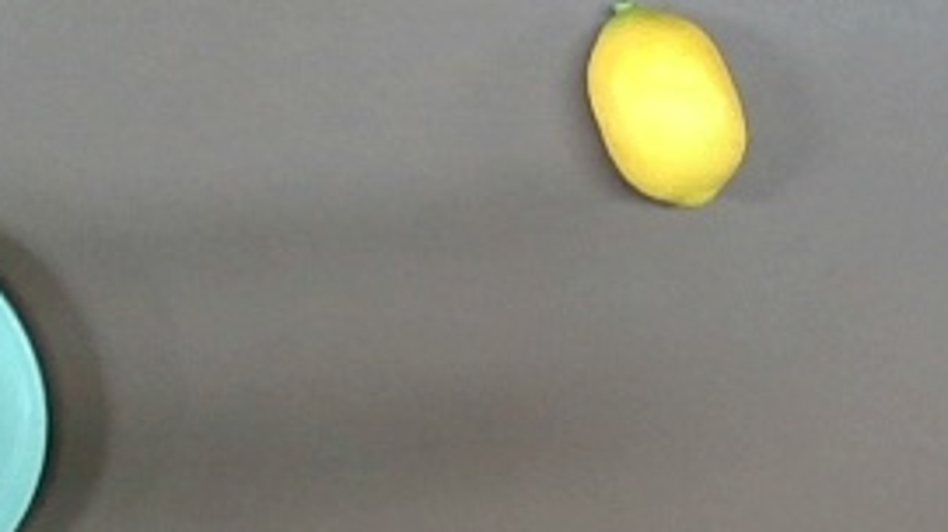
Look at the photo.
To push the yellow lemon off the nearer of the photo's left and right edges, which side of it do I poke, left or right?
left

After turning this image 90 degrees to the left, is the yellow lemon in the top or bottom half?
top

